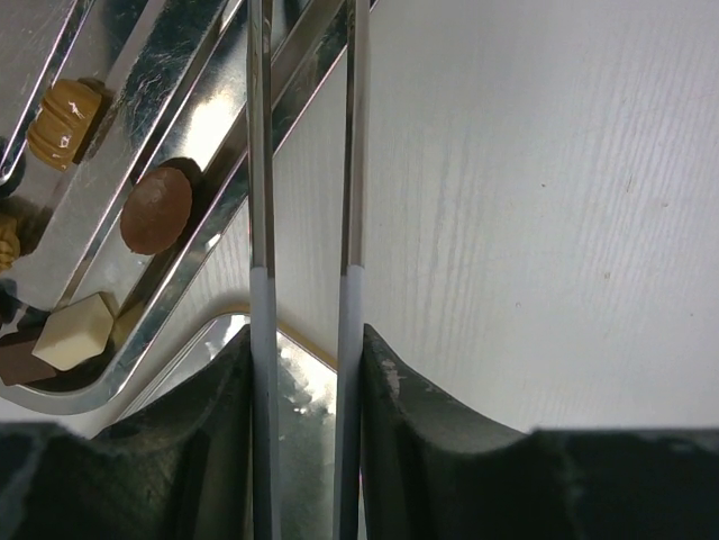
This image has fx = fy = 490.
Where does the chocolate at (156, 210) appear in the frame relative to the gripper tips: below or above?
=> The chocolate at (156, 210) appears above the gripper tips in the frame.
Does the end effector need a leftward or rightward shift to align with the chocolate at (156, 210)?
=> Going by the photo, left.
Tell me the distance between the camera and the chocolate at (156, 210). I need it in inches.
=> About 7.4 inches.
